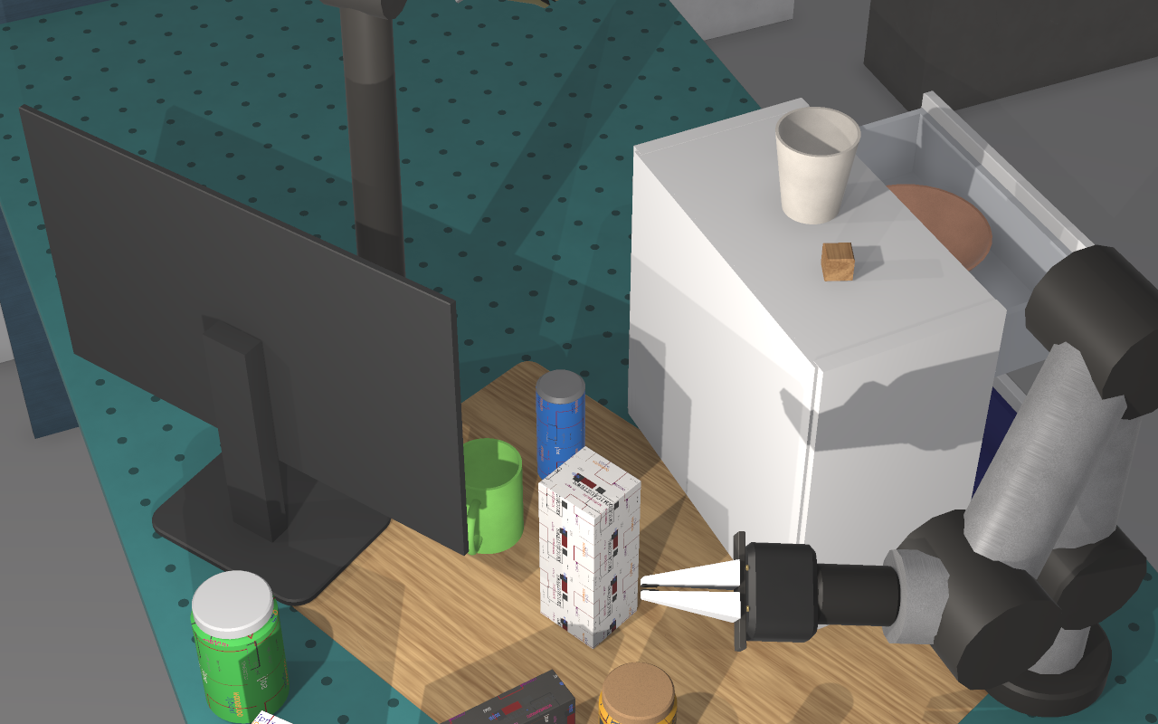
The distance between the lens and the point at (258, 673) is 1.95 m.
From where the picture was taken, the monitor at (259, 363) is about 2.01 m away.
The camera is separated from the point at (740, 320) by 1.96 m.
